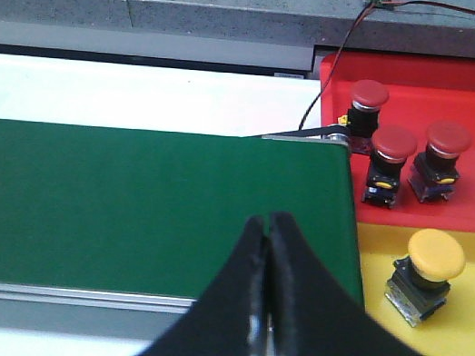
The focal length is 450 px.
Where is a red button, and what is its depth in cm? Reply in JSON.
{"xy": [392, 142], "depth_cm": 38.3}
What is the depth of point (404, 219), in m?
0.381
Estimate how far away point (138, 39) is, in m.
0.562
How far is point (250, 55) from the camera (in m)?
0.568
